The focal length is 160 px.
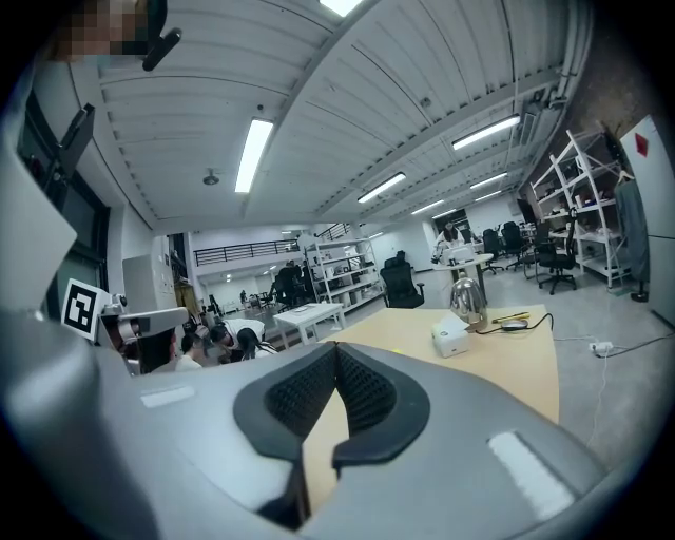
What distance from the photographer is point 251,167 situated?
59.15 inches

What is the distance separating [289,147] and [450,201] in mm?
4975

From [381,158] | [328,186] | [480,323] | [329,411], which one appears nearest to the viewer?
[329,411]

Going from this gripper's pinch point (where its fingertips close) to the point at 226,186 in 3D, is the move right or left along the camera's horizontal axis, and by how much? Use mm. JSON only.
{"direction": "left", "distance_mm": 1768}

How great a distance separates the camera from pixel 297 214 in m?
3.924

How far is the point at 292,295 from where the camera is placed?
4.655m

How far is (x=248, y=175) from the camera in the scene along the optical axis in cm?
161.9

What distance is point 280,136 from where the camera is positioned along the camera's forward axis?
4.619 feet

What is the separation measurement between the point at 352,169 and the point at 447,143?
1.901 m

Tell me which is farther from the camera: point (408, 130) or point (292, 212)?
point (292, 212)

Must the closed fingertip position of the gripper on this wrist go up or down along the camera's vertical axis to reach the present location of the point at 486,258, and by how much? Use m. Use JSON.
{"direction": "up", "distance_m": 0.115}

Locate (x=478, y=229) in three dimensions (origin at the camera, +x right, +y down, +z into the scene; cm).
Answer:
(438.2, -106.0, 396.7)

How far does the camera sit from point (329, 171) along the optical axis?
259.3cm

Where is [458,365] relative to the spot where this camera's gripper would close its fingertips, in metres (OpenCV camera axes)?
(0.370, 0.256, 0.257)

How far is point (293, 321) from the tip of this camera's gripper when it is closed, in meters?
1.531

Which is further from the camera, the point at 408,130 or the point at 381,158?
the point at 381,158

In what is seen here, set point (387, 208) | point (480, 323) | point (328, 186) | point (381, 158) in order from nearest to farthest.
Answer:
point (480, 323)
point (381, 158)
point (328, 186)
point (387, 208)

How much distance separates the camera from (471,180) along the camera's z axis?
3.704 m

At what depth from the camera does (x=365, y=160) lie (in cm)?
249.2

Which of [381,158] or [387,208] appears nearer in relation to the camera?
[381,158]

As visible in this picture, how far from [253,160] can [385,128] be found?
1793mm

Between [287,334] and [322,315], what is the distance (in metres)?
2.056

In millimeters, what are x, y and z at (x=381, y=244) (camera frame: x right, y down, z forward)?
(1566, -695, 5615)

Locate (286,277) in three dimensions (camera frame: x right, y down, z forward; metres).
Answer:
(-1.608, 0.455, 4.811)

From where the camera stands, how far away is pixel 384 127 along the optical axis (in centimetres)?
175.5

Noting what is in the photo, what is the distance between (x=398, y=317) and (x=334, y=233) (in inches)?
199.05

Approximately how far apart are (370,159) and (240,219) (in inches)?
114.12
